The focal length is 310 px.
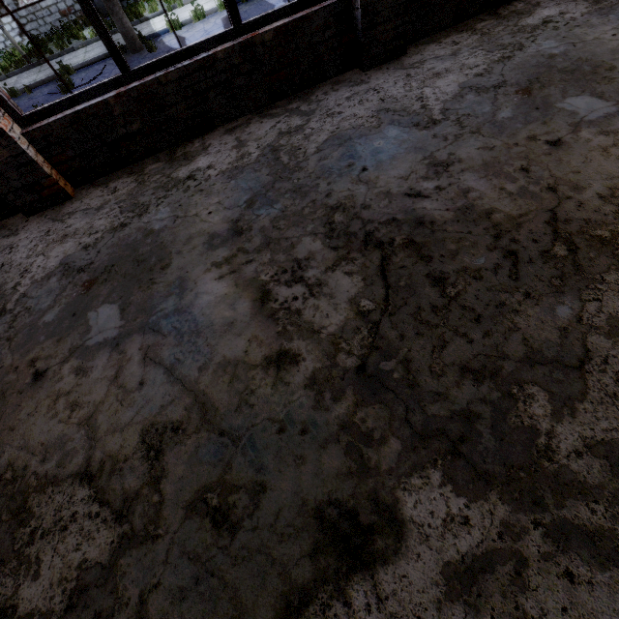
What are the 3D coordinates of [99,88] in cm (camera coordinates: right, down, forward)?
(-227, -239, 334)

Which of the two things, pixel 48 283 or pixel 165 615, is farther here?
pixel 48 283

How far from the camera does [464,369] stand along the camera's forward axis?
174 centimetres

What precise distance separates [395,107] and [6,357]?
14.2 feet

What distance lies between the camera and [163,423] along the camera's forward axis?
1.96 m

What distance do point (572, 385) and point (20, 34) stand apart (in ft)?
82.2

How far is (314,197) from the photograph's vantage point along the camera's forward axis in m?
2.81

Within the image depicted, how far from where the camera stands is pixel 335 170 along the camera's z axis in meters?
2.96

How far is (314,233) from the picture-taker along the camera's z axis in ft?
8.41

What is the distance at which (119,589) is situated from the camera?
1535mm

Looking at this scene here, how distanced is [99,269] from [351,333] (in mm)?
2494

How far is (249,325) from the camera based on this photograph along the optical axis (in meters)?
2.21

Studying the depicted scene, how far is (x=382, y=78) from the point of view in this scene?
12.2 feet

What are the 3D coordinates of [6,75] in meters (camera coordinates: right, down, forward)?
(-12.64, -9.74, 12.91)

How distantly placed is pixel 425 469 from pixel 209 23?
15.0 m

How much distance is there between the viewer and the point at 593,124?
8.38 feet

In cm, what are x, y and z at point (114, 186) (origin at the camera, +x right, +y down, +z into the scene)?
(-233, -148, 371)

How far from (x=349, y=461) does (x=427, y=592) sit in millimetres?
579

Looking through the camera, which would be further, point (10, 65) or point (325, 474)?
point (10, 65)

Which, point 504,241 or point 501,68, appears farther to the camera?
point 501,68

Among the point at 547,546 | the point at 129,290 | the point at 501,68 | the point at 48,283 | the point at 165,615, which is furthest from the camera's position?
the point at 501,68

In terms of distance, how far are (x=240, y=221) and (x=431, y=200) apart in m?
1.66

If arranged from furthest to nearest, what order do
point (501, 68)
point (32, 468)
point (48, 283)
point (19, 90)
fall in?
point (19, 90)
point (501, 68)
point (48, 283)
point (32, 468)
